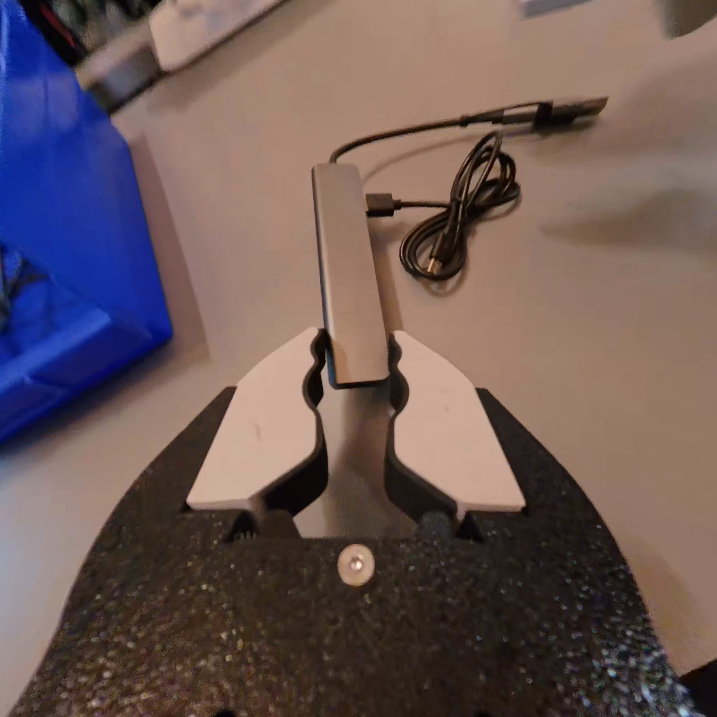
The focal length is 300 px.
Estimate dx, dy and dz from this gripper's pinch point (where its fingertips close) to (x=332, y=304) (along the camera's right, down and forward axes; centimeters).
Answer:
(-1.2, -1.5, 0.0)

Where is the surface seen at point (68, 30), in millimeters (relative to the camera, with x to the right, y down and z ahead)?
(-1270, -1435, 1316)

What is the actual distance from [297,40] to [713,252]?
37.6 centimetres

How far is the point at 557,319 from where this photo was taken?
150 millimetres

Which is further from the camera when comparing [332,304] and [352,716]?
[332,304]

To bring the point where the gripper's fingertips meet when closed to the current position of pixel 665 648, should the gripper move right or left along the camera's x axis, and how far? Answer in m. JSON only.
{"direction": "right", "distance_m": 0.107}

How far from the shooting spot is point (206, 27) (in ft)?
1.124

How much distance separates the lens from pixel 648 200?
6.15 inches

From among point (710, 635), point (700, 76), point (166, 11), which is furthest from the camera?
point (166, 11)

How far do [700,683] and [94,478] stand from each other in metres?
0.302

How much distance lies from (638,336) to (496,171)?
12.2 cm

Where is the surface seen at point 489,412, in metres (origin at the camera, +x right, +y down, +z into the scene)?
(0.036, 0.015, 0.084)

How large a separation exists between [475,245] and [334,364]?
0.367ft

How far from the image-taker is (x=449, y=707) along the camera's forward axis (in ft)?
0.119

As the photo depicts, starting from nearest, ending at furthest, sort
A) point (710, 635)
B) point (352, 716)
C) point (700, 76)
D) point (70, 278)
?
point (352, 716) → point (710, 635) → point (70, 278) → point (700, 76)

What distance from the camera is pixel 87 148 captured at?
22.3 centimetres

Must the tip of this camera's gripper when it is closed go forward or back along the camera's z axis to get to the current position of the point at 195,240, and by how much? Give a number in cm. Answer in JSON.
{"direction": "forward", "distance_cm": 9.8}

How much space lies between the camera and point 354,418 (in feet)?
0.529

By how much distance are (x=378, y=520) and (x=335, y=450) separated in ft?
0.127

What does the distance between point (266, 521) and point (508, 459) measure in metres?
0.055

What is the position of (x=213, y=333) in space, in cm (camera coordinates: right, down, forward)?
(-9.9, -1.7, 20.6)

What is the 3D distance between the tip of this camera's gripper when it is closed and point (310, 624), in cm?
11.2

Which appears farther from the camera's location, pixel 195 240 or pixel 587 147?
pixel 195 240

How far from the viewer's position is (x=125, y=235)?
8.53 inches

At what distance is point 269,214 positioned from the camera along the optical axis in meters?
0.228

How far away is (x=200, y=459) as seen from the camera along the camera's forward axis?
0.231ft

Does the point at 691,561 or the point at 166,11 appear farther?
the point at 166,11
